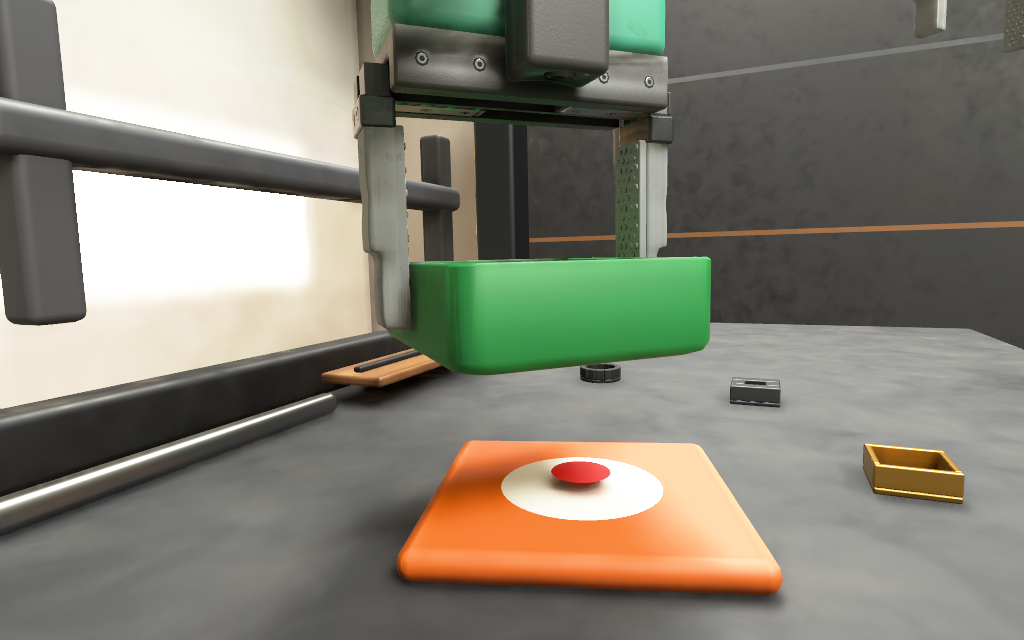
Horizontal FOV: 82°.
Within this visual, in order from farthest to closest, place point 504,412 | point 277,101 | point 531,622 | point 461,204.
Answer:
point 461,204, point 277,101, point 504,412, point 531,622

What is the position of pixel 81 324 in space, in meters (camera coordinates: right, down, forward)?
(-1.239, 0.013, 1.686)

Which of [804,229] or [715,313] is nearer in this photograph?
[804,229]

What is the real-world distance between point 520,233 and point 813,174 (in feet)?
4.091

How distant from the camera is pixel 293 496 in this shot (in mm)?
281

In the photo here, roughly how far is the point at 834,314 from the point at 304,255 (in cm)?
199.4

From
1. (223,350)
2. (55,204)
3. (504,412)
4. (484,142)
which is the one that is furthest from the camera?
(223,350)

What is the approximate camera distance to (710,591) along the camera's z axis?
0.625ft

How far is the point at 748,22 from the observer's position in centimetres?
155.3

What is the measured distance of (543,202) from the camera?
1.833 meters

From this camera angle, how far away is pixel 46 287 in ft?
1.049

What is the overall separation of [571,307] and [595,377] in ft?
1.103

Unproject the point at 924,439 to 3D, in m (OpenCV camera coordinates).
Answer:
(0.243, 0.070, 0.344)

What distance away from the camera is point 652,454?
0.294 metres

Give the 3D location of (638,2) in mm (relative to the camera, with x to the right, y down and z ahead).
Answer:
(49, -123, 228)

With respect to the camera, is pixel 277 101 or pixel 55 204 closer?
pixel 55 204

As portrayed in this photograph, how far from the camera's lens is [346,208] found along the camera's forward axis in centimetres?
273.5

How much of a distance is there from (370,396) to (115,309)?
5.537 feet

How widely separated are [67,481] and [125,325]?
1.824 m

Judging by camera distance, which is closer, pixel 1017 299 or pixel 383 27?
pixel 383 27

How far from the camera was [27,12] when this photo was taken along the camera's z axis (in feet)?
1.013

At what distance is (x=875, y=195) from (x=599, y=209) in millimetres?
715

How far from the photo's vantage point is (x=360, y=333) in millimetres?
2851
